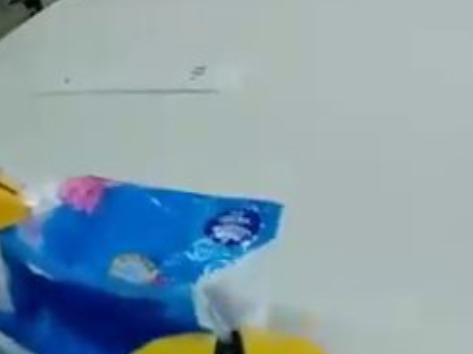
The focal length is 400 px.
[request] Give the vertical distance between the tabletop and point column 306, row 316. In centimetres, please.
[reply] ~0.0 cm
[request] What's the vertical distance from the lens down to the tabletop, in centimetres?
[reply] ~18.7 cm
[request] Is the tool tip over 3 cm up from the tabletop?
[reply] Yes
